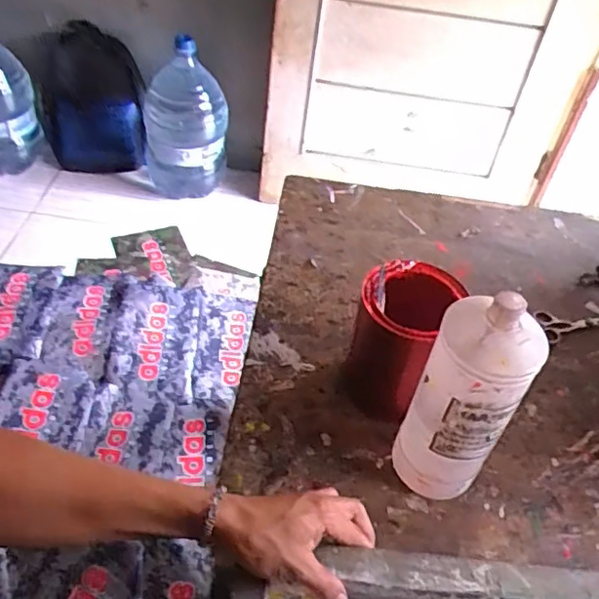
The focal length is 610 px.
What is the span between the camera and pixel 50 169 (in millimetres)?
1850

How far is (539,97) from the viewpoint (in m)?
1.670

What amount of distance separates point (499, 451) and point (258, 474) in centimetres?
25.3

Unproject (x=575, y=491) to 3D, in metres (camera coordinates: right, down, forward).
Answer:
(0.279, 0.194, 0.623)

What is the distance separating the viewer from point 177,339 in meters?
1.485

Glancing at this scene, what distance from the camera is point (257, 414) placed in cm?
64.6

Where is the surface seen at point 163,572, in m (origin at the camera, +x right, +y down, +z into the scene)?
(-0.235, 0.471, 1.062)

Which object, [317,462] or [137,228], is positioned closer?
[317,462]

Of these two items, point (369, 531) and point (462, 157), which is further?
point (462, 157)

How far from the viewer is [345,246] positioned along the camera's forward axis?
2.849ft

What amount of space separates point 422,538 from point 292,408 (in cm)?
18.1

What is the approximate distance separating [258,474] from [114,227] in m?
1.330

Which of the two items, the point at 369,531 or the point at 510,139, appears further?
the point at 510,139

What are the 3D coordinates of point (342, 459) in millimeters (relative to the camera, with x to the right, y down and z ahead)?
(44, 162, 624)

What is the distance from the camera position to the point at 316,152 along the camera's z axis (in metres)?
1.824

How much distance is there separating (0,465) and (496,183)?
1.738 m

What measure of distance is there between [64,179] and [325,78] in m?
0.821

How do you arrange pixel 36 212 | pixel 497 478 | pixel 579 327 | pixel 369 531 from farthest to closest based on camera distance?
pixel 36 212 → pixel 579 327 → pixel 497 478 → pixel 369 531

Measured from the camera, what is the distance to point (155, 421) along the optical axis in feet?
4.295

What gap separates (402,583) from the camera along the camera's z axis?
48.8cm

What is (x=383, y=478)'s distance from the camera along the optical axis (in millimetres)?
614

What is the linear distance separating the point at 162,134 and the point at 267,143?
31.5 cm

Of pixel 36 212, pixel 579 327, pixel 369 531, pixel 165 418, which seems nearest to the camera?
pixel 369 531
